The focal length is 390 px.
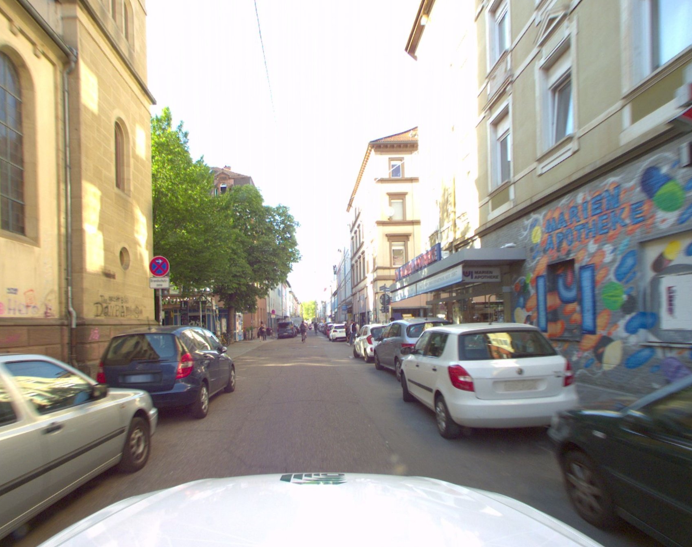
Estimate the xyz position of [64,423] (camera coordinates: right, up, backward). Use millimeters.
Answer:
(-2254, -1174, -2811)

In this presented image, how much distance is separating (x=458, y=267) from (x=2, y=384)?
1045 cm

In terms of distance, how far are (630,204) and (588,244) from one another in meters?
1.17

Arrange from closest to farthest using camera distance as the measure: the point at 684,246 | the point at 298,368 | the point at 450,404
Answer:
the point at 450,404
the point at 684,246
the point at 298,368

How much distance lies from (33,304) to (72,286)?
1395 millimetres

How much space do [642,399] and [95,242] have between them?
41.6 feet

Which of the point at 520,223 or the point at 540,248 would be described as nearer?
the point at 540,248

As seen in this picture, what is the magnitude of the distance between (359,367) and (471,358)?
856 cm

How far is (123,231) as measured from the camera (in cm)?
1291

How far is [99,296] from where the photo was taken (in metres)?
11.0

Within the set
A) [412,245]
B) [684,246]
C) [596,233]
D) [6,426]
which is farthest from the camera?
[412,245]

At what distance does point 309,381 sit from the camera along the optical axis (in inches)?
392

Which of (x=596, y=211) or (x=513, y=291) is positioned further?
(x=513, y=291)

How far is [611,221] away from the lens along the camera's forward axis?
8137 millimetres

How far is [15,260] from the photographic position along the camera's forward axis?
27.8 ft

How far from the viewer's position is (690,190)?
660cm

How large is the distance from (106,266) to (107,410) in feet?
32.2

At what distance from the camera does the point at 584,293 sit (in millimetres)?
8780

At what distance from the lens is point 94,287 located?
35.6ft

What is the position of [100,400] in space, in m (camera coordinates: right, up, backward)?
(-2.37, -1.20, -3.46)

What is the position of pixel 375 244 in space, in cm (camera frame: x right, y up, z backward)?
(227, 222, -3413)

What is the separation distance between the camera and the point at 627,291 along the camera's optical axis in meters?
7.66
